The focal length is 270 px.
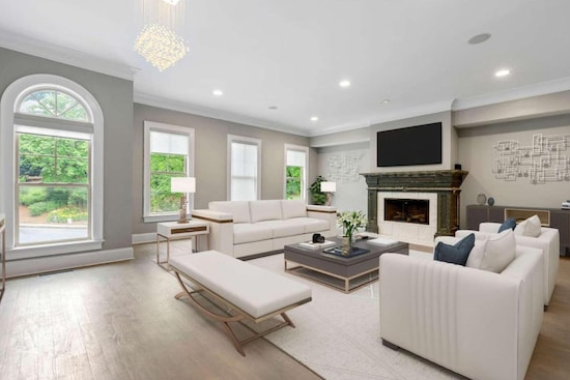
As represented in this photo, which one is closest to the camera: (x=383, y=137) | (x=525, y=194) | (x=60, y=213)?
(x=60, y=213)

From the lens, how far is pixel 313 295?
295 centimetres

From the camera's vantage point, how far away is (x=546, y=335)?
7.25ft

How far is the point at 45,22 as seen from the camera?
117 inches

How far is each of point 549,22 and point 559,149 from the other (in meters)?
3.09

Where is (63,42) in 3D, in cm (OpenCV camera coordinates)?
(-279, -186, 341)

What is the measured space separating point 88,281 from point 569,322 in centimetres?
500

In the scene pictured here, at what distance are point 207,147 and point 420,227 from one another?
5.07 meters

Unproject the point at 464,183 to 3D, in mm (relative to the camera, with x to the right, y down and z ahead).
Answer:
(3887, -135, 5895)

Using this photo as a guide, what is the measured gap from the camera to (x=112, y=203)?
410cm

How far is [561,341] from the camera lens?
2.13 metres

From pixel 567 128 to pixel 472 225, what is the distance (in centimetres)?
223

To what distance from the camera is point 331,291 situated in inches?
121

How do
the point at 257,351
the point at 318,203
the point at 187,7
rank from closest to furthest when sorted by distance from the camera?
the point at 257,351, the point at 187,7, the point at 318,203

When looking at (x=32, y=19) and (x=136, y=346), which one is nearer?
(x=136, y=346)

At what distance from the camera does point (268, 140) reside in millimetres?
7512

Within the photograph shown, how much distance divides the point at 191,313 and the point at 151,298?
0.60 meters

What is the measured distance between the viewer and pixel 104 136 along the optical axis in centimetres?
401

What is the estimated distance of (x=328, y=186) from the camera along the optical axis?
745 cm

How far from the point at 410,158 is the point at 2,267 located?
6.84m

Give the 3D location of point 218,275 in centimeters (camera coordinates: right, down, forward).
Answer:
(-58, 74, 234)

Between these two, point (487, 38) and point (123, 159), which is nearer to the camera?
point (487, 38)

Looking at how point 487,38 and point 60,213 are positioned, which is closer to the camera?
point 487,38
